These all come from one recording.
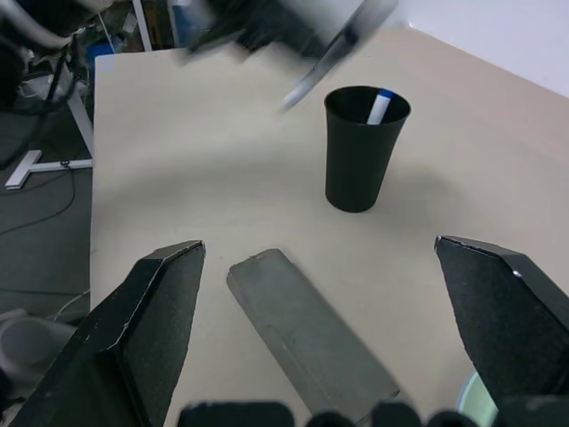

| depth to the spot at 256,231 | 14 inches. |
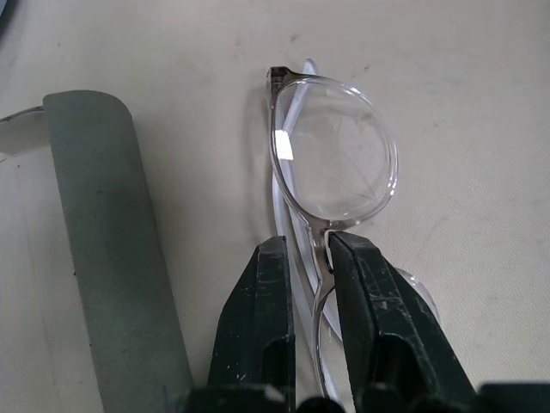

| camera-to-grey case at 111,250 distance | 4 inches. |
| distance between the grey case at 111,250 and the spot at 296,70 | 4 inches. |
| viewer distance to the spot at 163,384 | 4 inches. |
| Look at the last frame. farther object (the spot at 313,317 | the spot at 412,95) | The spot at 412,95. |
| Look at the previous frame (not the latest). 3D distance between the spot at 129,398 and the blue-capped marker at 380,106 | 13 inches. |
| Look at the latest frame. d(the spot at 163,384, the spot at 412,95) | 5 inches. |
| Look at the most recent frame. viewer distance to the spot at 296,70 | 5 inches. |
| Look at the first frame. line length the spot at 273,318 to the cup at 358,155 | 7 inches. |
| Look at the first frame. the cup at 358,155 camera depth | 13 inches. |
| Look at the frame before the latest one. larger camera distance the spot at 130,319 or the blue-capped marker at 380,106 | The blue-capped marker at 380,106. |
